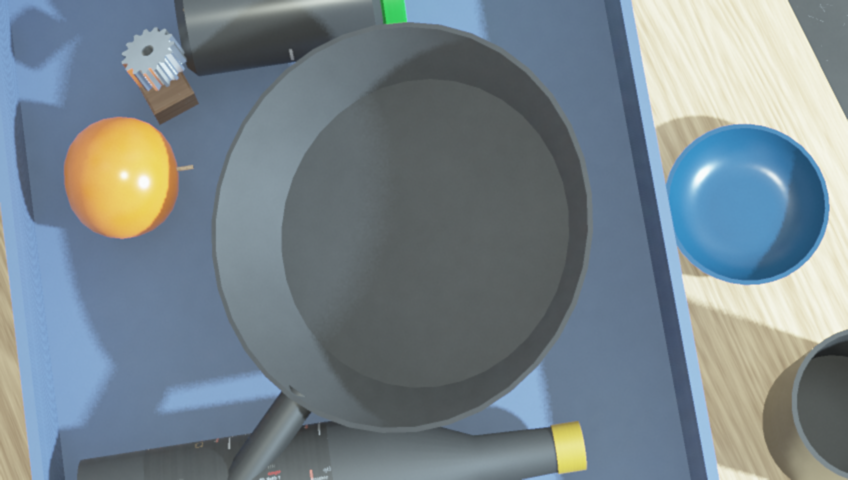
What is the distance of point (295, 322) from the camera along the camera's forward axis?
120.5 centimetres

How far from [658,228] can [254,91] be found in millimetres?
280

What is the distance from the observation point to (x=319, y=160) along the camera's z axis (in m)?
1.215

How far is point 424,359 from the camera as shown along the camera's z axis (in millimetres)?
1177

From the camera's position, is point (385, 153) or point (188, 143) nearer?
point (385, 153)

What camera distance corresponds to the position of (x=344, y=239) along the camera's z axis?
1204 mm

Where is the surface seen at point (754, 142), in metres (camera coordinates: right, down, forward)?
(0.212, -0.062, 1.266)

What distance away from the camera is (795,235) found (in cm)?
125.9

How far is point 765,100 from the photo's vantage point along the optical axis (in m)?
1.285

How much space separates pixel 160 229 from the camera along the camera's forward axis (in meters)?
1.267

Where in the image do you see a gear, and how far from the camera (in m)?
(153,59), 1.215 m

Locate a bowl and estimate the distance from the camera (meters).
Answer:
[747,204], 1.267 meters

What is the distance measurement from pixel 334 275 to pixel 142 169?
133 millimetres

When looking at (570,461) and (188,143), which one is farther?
(188,143)

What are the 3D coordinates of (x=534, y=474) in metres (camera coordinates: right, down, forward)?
(0.067, 0.141, 1.192)

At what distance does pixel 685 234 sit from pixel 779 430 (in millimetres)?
144

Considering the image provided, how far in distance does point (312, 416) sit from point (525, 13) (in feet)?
0.977

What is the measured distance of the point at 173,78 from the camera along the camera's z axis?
1224 millimetres
